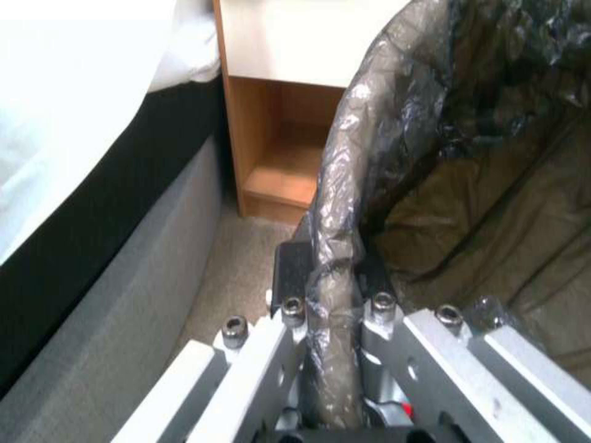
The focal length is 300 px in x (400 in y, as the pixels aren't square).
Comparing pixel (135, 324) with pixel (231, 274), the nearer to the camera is pixel (135, 324).
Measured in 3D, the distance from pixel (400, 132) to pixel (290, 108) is 79.7 cm.
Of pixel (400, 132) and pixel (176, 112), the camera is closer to pixel (400, 132).
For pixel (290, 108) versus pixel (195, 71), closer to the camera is pixel (195, 71).
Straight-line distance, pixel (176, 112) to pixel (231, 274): 24.9 cm.
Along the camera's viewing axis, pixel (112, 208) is 37.4 cm out.
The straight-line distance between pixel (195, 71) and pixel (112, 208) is 22.8 cm.
